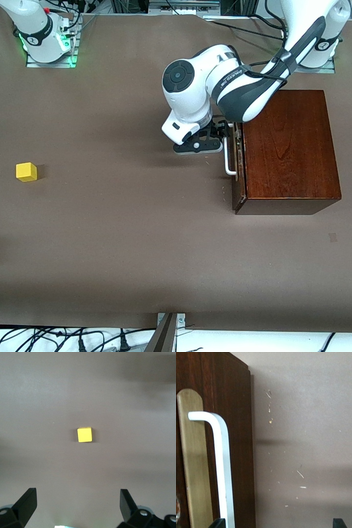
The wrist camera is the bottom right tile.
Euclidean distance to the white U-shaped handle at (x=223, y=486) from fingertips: 63 millimetres
